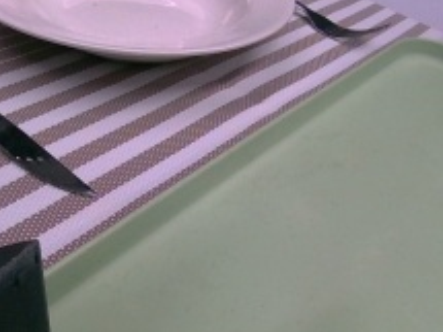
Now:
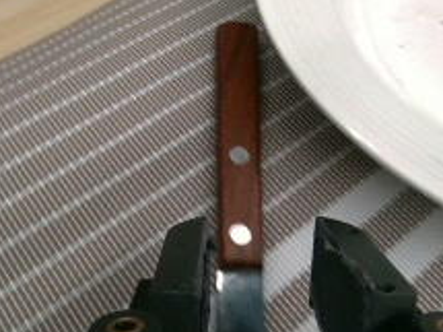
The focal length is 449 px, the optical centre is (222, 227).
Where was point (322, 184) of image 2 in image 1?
[3, 66]
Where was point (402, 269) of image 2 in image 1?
[40, 95]
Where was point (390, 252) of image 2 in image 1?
[35, 89]
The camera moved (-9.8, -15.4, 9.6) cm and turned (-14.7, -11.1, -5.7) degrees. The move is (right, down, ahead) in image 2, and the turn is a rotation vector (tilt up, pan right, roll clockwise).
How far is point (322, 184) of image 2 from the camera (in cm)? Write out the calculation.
Same point in image 1: (3, 66)
Lens distortion: small
With the camera's turn undone = (3, 66) rotated by (14.7, 11.1, 5.7) degrees = (104, -81)
Parallax in y = -81 - 184 = -265 px
Pixels from centre = -81 - 227 = -308 px
Depth = (focal length * move down - pixels from centre * move ahead) / parallax = (449 * (-15.4) - (-308) * 9.6) / (-265) = (-6914.6 - (-2956.8)) / (-265) = -3957.8 / (-265) = 14.9 cm
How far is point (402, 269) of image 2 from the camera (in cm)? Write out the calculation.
Same point in image 1: (40, 95)
Lens distortion: small
With the camera's turn undone = (40, 95) rotated by (14.7, 11.1, 5.7) degrees = (140, -46)
Parallax in y = -46 - 269 = -315 px
Pixels from centre = -46 - 227 = -273 px
Depth = (focal length * move down - pixels from centre * move ahead) / parallax = (449 * (-15.4) - (-273) * 9.6) / (-315) = (-6914.6 - (-2620.8)) / (-315) = -4293.8 / (-315) = 13.6 cm
